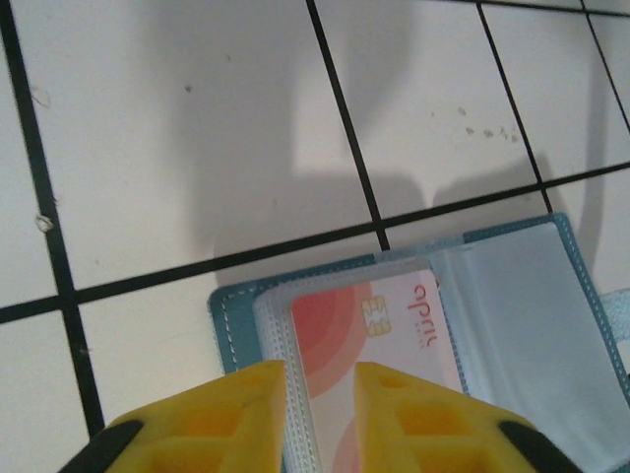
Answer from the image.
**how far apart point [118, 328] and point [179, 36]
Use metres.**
I get 0.093m.

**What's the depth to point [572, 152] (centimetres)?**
It's about 20.4cm away.

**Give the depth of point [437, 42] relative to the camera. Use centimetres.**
It's roughly 17.8cm from the lens.

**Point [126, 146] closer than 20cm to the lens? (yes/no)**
yes

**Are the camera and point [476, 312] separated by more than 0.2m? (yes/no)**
no

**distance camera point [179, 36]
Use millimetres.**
About 126mm.

